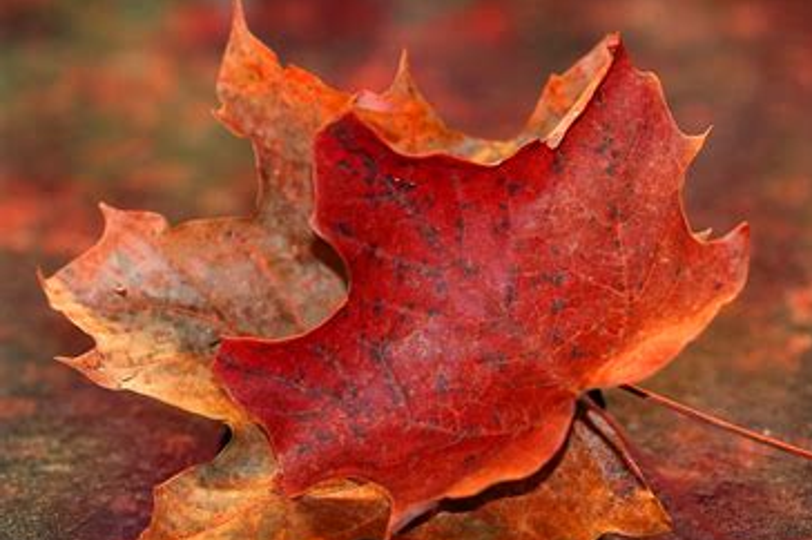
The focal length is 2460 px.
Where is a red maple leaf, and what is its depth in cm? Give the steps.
Position in the image: (485, 297)
Edge pixels: (275, 440), (699, 146)
Size in pixels = sqrt((699 - 275)^2 + (440 - 146)^2) = 516 px
Physical size: about 6.1 cm
Depth = focal length * physical size / size in pixels = 2460 * 6.1 / 516 = 29.1 cm
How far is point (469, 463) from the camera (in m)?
0.287
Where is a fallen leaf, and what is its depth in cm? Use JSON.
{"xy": [288, 295], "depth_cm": 33.0}
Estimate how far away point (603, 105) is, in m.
0.296
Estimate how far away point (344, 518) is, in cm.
30.0
